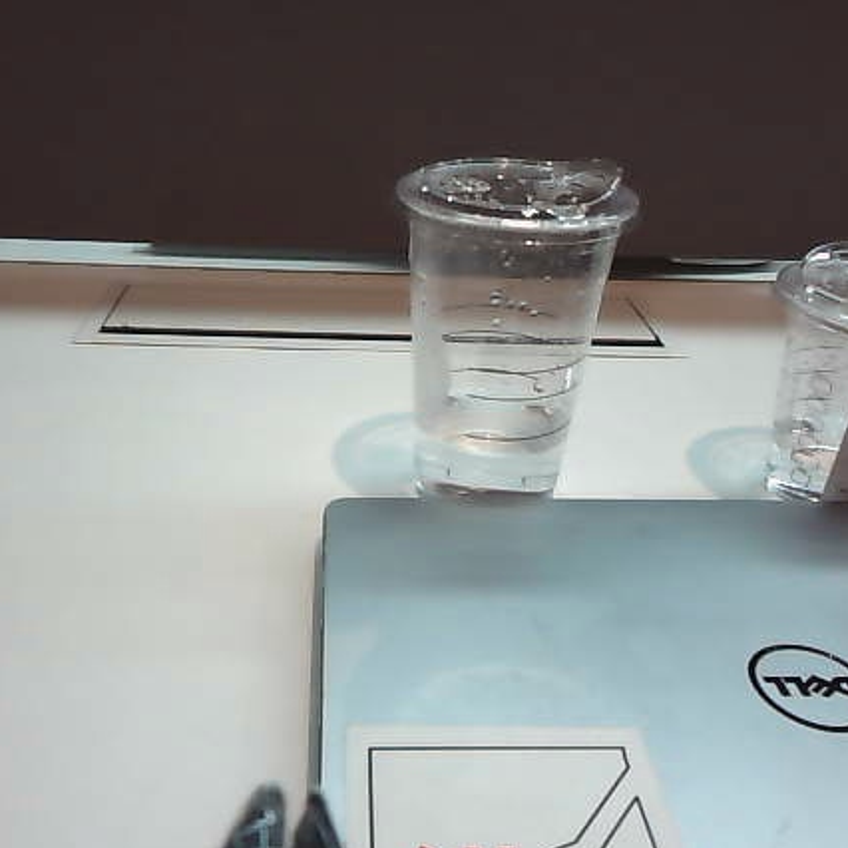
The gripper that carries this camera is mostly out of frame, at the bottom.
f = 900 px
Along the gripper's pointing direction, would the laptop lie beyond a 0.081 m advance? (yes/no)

Yes.

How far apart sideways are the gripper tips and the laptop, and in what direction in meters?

0.152 m right.

